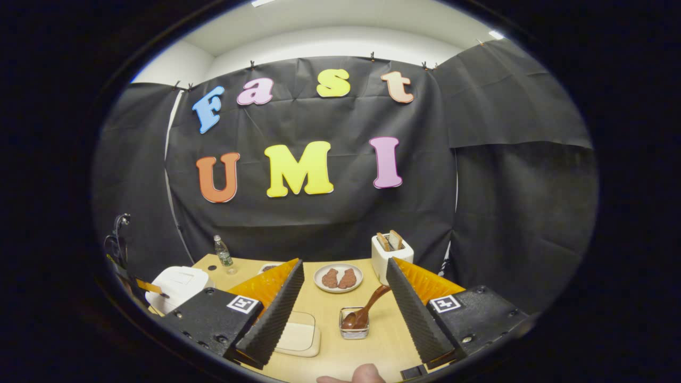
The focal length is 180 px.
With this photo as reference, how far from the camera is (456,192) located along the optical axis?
0.903 m

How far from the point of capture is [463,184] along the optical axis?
0.836 meters

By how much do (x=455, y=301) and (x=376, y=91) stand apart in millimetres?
1154

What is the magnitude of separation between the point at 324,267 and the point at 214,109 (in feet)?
3.911

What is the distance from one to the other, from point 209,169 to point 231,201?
259 millimetres

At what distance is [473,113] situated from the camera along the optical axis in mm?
630

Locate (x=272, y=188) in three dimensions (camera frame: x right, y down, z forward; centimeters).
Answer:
(-37.3, -3.5, 86.3)

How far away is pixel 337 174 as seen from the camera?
89.8 cm

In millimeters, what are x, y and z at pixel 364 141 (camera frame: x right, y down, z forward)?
(122, -333, 902)

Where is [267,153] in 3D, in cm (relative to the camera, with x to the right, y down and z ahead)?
(-40.7, -25.1, 84.1)

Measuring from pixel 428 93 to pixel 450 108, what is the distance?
0.663 ft

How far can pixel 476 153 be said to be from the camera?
0.704 m

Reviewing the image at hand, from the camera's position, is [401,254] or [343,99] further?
[343,99]

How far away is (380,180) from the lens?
2.974 ft

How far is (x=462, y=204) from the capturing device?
846 mm

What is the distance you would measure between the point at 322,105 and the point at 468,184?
991 mm

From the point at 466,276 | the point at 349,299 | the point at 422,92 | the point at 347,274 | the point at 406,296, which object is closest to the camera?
the point at 406,296

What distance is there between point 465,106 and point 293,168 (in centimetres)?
109.5

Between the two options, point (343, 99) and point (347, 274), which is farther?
point (343, 99)

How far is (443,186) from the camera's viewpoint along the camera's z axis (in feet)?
3.005

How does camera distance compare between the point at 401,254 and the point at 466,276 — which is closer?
the point at 401,254

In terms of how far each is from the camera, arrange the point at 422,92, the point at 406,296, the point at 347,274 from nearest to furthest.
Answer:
1. the point at 406,296
2. the point at 347,274
3. the point at 422,92

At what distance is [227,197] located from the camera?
0.811m
